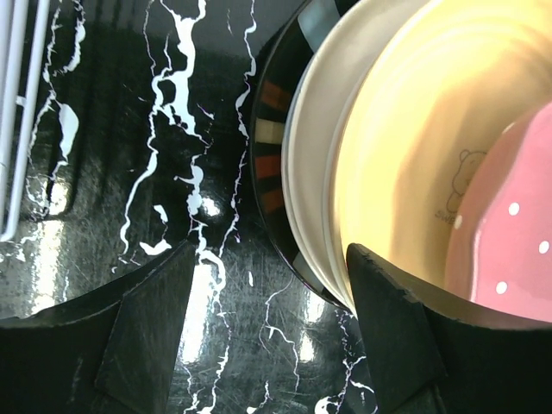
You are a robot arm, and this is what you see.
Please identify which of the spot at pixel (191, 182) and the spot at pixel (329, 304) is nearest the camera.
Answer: the spot at pixel (191, 182)
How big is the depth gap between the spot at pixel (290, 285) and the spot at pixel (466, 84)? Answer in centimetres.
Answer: 5.1 cm
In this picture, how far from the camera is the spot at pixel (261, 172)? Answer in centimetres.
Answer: 18.1 cm
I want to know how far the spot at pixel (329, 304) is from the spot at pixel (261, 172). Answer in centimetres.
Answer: 11.4 cm
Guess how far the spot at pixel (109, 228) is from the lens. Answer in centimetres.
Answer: 18.5 cm
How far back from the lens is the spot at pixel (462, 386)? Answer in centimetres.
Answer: 6.4 cm
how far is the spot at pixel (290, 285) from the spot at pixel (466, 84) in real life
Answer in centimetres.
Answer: 15.6 cm
